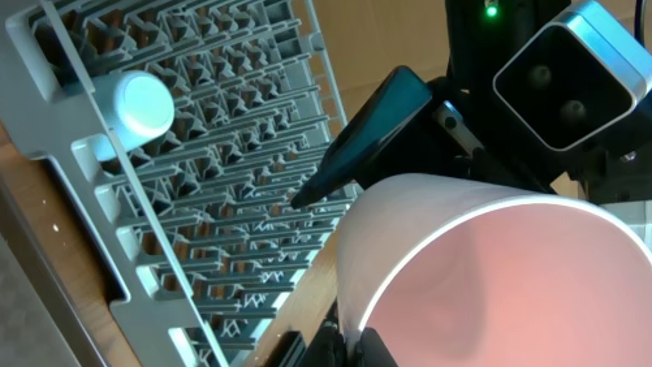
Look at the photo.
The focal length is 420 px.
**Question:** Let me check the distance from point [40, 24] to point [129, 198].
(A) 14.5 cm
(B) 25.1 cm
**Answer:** A

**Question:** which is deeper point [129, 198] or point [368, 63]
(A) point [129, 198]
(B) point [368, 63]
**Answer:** B

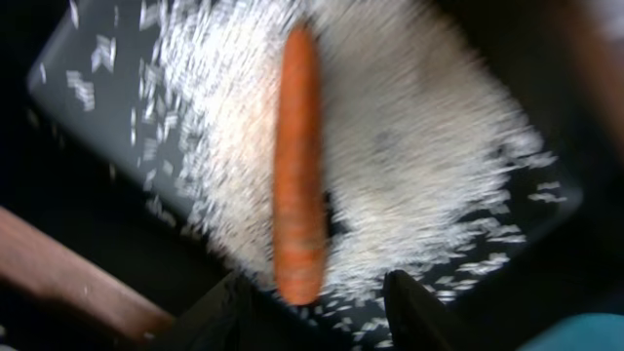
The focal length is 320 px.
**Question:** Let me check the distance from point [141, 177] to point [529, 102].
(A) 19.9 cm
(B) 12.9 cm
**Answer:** A

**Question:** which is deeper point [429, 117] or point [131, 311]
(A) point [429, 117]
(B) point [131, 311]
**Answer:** B

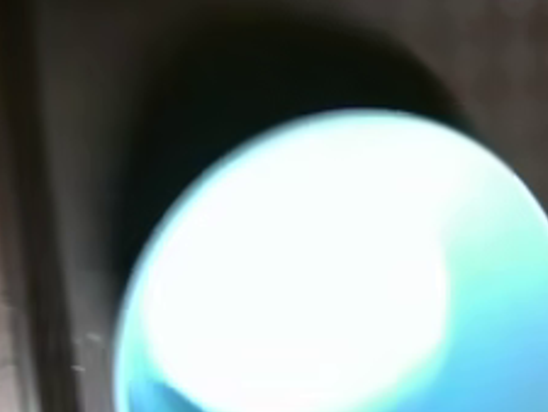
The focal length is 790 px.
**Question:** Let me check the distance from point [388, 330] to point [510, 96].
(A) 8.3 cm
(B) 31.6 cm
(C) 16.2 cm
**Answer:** A

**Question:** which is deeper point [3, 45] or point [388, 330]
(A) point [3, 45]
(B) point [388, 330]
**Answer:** B

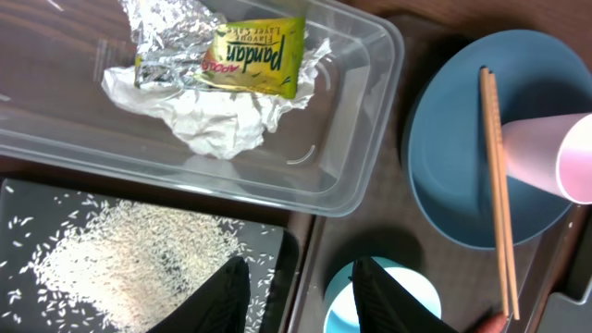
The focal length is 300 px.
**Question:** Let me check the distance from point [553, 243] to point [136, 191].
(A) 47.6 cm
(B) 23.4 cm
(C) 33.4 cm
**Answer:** A

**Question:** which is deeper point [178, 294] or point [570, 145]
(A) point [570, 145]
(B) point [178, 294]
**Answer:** B

